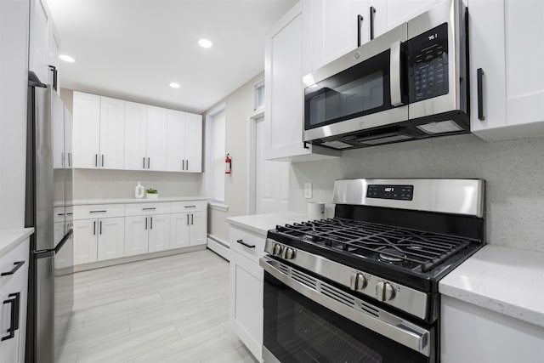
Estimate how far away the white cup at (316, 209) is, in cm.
173.6
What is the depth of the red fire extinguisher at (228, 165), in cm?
369.5
